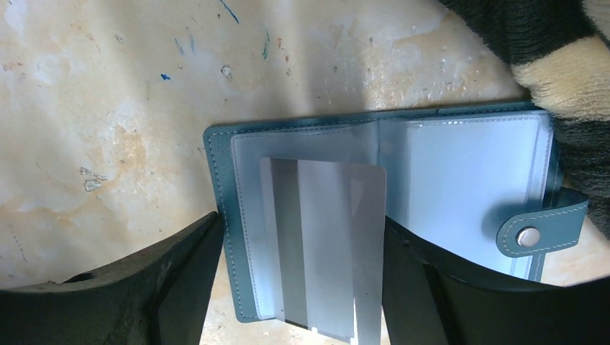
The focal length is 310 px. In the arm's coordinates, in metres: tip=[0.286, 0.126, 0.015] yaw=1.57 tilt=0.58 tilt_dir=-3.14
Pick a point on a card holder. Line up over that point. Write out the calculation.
Card holder: at (465, 159)
Going straight down, the gripper lands at: (296, 217)
Gap right in the image ~ 0.070 m
Gap up in the image ~ 0.031 m
Image right, in the arm's axes = (cos(yaw), sin(yaw)) = (cos(1.57), sin(1.57)) = (0.001, 1.000)
Image up, in the arm's axes = (-sin(yaw), cos(yaw)) = (-1.000, 0.001)
Move = gap right * image right + gap up * image up = 0.070 * (0.001, 1.000) + 0.031 * (-1.000, 0.001) = (-0.031, 0.070) m
Target = tip + move = (0.286, 0.126) + (-0.031, 0.070) = (0.255, 0.196) m
Distance to move = sqrt((-0.031)**2 + 0.070**2) = 0.077 m
Lined up to begin with (within 0.02 m)? 0.077 >= 0.02, so no
